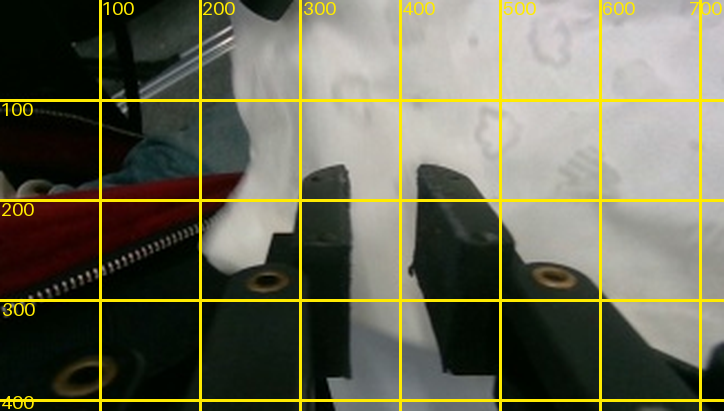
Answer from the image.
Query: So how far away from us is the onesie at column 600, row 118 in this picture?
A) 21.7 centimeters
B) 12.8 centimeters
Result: B) 12.8 centimeters
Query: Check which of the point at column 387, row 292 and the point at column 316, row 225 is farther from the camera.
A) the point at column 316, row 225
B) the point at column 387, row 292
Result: B) the point at column 387, row 292
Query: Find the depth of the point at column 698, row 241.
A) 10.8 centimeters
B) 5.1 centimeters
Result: A) 10.8 centimeters
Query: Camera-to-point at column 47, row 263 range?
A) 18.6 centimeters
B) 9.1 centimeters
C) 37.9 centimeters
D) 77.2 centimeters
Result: A) 18.6 centimeters
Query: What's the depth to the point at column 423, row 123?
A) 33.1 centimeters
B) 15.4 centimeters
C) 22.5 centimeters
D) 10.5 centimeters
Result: B) 15.4 centimeters
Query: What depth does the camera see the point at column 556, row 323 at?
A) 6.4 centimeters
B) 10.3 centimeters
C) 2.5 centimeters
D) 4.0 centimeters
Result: A) 6.4 centimeters
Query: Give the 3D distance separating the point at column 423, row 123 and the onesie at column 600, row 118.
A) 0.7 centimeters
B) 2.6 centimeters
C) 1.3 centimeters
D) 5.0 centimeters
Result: D) 5.0 centimeters
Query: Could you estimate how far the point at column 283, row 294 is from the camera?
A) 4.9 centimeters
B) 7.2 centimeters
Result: B) 7.2 centimeters
